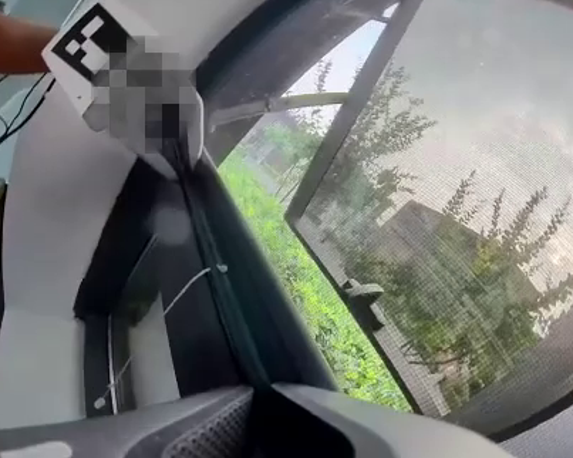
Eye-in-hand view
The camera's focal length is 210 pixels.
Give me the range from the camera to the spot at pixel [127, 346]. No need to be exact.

The camera is 52 cm from the spot at pixel [127, 346].

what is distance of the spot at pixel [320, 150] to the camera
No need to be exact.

Somewhere near 56 cm.

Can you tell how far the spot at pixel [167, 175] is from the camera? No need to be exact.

Looks like 22 cm.

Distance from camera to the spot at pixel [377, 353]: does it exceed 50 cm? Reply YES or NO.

NO

